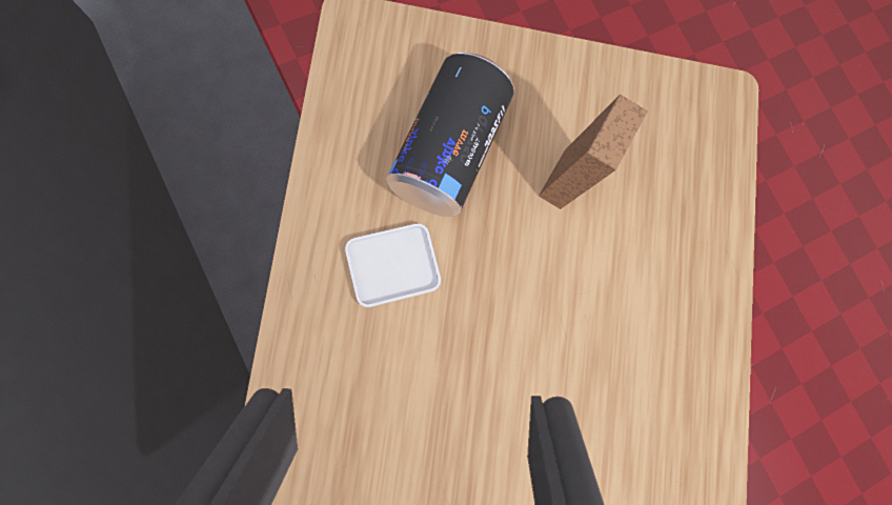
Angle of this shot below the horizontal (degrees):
79
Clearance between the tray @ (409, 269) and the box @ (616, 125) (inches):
4
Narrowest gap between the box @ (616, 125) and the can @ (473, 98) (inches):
2
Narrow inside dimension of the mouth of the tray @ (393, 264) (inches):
2
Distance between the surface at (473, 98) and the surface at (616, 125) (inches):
4
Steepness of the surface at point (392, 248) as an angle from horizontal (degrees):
0
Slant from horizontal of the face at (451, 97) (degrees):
20
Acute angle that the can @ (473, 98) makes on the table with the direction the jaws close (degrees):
67
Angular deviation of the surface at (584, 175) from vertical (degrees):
0
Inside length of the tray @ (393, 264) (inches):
3
